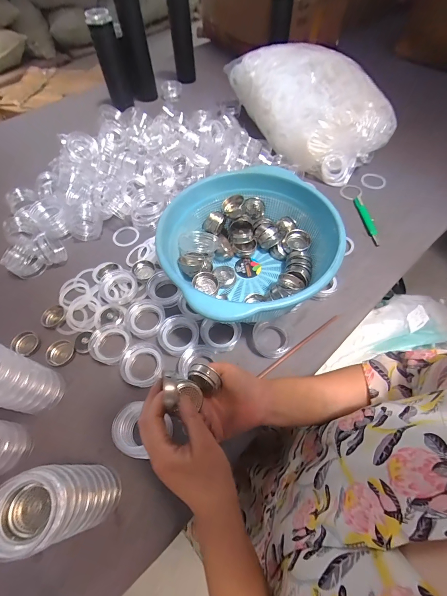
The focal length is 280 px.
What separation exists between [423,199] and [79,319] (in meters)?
0.831

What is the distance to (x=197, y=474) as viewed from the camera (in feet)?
0.809

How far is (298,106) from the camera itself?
693mm

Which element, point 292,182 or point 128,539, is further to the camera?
point 292,182

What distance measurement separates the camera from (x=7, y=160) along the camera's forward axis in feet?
3.172

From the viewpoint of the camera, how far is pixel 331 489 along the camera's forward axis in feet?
0.835

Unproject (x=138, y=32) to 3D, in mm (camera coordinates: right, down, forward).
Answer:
(-250, -786, 825)

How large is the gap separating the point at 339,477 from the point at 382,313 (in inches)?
27.11

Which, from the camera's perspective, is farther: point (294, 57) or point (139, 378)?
point (294, 57)

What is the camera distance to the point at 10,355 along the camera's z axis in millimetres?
367

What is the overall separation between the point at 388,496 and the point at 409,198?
698 mm

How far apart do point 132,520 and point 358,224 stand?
2.246 feet

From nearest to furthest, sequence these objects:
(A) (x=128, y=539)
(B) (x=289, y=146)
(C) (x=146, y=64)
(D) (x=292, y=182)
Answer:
1. (A) (x=128, y=539)
2. (D) (x=292, y=182)
3. (B) (x=289, y=146)
4. (C) (x=146, y=64)

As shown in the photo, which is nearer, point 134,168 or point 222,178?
point 222,178

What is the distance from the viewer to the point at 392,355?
0.357 m

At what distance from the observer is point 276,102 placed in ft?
2.305

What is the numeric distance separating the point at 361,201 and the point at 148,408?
64.7 cm

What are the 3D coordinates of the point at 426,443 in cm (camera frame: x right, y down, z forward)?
(15.5, 11.0, 21.2)

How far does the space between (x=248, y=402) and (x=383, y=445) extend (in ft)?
0.468

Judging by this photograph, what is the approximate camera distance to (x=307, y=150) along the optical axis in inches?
26.74

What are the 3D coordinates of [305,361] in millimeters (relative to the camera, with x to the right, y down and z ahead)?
(138, 107, 469)

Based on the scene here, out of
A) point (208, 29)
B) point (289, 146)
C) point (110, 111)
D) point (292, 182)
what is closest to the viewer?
point (292, 182)

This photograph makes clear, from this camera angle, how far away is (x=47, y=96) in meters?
1.686
